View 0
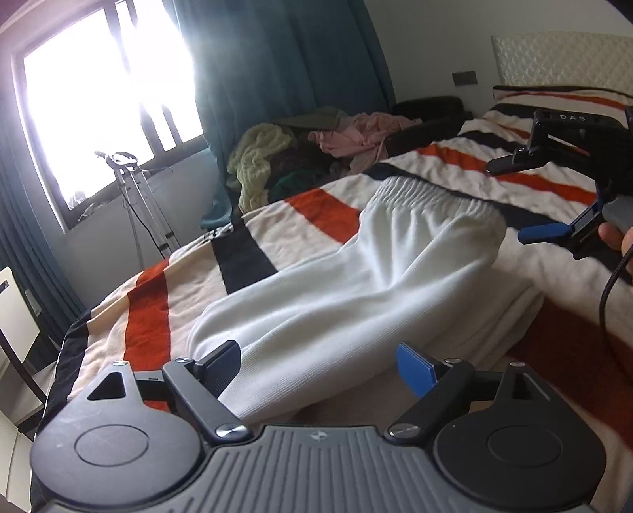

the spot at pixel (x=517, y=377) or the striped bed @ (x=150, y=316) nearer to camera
spot at pixel (x=517, y=377)
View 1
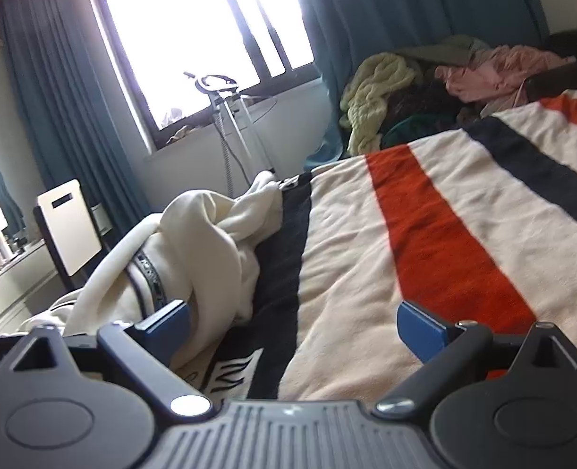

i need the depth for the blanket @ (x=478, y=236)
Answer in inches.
13.0
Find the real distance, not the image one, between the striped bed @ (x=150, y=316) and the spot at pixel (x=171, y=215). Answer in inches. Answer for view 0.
49.2
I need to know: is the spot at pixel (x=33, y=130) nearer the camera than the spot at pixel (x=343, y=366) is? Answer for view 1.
nope
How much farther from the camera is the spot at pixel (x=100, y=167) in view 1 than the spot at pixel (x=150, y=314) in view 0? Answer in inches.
52.3
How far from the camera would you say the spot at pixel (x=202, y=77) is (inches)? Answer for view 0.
50.8
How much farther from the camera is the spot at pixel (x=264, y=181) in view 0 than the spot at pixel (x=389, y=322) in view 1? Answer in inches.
41.4
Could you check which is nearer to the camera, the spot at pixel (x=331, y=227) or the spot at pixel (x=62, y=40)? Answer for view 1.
spot at pixel (x=331, y=227)
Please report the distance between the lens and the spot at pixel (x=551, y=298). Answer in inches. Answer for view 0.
10.0
